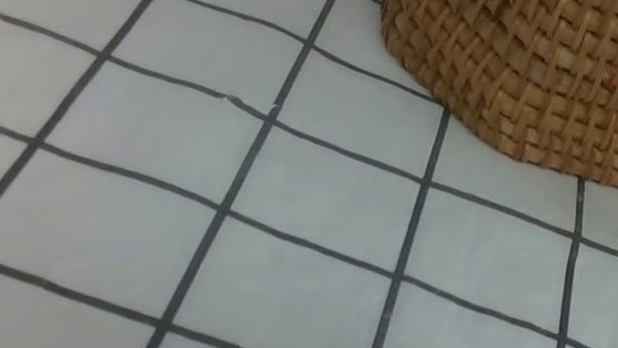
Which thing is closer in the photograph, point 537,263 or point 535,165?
point 537,263

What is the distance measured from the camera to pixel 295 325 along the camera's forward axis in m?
0.239

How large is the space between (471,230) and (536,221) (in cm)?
2.3

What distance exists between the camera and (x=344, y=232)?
264 millimetres

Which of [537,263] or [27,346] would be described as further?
[537,263]

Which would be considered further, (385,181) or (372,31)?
(372,31)

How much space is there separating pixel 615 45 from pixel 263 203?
0.347 feet

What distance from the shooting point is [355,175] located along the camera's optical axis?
282mm

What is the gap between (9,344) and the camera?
8.60 inches

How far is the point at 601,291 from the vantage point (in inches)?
10.70

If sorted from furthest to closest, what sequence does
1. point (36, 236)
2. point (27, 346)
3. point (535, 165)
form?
point (535, 165), point (36, 236), point (27, 346)

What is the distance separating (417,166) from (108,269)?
0.314 feet

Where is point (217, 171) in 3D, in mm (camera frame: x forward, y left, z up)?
(269, 23, 0)

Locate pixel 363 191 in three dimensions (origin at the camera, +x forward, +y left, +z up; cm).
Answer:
(27.7, -1.5, -0.5)

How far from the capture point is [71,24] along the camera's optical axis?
0.974 ft

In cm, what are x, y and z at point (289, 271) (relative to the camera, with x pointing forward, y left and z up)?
(25.1, 0.5, -2.4)

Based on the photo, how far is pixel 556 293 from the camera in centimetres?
26.7

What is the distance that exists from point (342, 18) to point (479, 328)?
0.414ft

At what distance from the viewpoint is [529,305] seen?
0.261 m

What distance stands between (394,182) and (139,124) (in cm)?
7.0

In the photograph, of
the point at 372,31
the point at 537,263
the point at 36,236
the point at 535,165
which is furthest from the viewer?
the point at 372,31

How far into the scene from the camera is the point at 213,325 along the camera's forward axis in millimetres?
233
